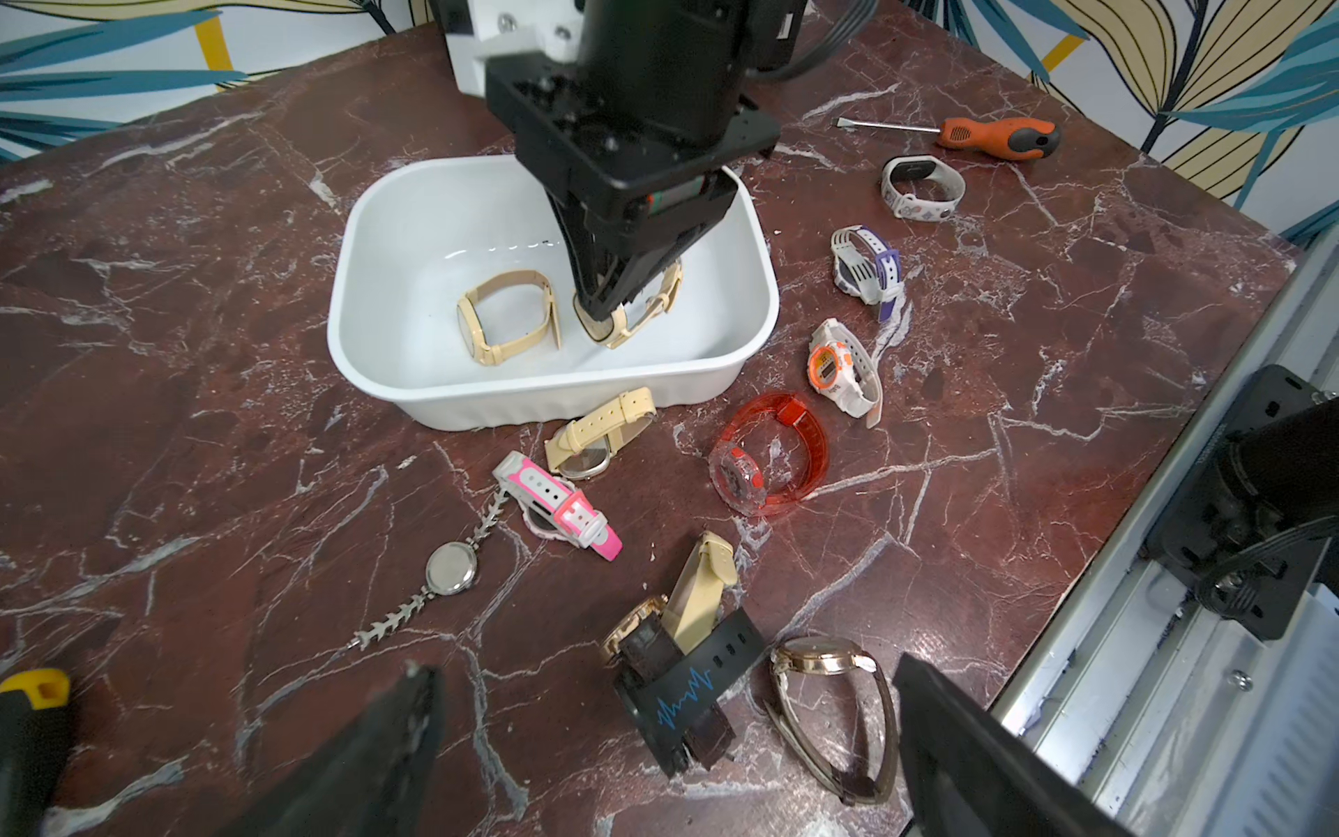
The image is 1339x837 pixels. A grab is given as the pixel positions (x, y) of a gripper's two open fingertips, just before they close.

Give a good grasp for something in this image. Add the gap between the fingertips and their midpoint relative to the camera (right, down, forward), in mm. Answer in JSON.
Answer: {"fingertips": [[448, 340], [573, 299]], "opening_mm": 87, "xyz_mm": [-107, -62, 322]}

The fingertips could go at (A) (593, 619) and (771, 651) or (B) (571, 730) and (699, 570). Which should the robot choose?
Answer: A

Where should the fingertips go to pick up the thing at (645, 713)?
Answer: [[616, 725], [759, 620]]

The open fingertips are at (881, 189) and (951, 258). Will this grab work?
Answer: No

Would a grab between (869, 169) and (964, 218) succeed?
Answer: Yes

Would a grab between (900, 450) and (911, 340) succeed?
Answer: No

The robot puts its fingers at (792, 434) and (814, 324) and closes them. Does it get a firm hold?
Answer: No

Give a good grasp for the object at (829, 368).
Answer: [[794, 371], [891, 382]]

